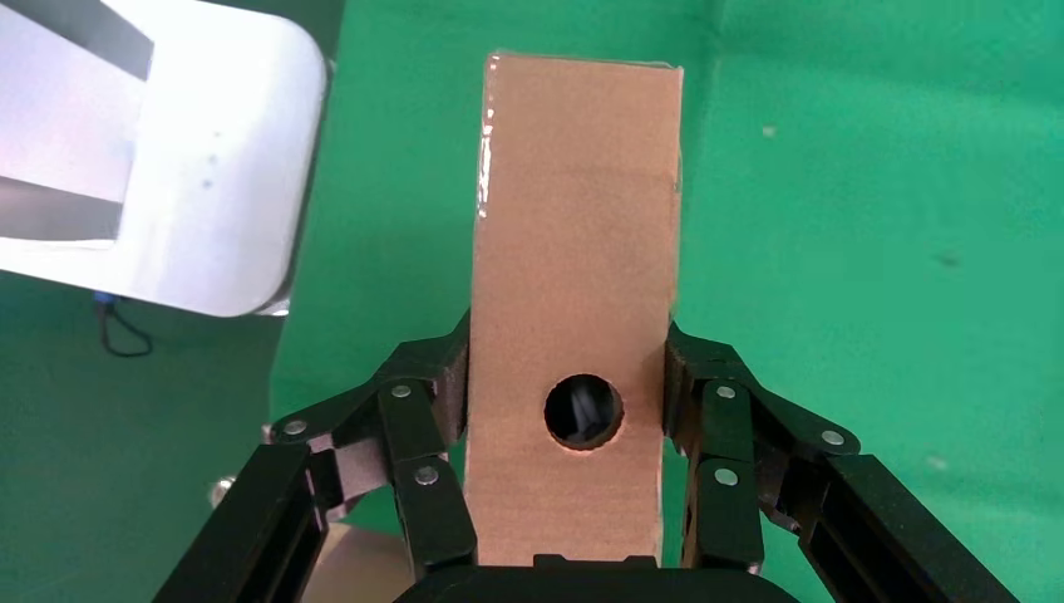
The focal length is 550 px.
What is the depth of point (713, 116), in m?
0.364
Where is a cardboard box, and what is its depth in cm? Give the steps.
Location: (577, 195)
Endpoints: (471, 308), (669, 317)
Apparent size = sqrt((669 - 471)^2 + (317 - 308)^2) = 198 px
Real size ≈ 5.2 cm
Depth = focal length * real size / apparent size = 550 * 5.2 / 198 = 14.4 cm
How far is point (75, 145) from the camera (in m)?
0.401
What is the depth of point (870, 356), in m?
0.354
